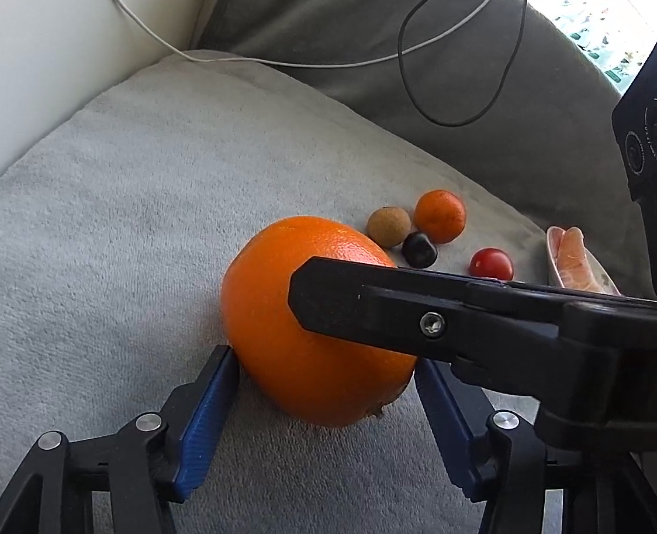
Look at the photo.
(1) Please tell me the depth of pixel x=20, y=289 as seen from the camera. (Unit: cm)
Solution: The depth is 9.9 cm.
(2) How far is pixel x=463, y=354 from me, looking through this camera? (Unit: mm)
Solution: Estimated at 65 mm.
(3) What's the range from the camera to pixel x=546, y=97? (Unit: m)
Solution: Its depth is about 0.287 m.
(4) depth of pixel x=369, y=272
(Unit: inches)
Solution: Its depth is about 3.2 in.
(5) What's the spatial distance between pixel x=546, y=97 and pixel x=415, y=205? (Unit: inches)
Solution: It's about 8.3 in.
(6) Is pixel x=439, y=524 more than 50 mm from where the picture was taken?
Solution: Yes.
